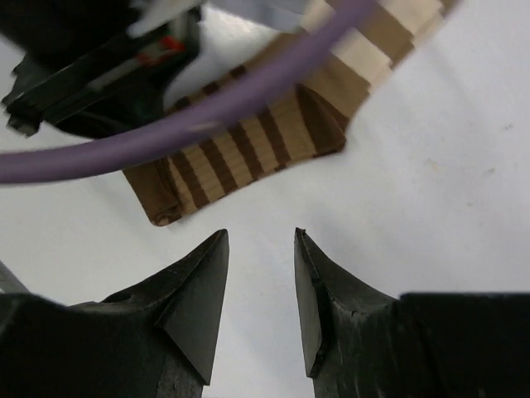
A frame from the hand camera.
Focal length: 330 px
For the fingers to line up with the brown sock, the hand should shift 2.8 cm to the right.
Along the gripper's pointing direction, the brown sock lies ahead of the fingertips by 12.2 cm.
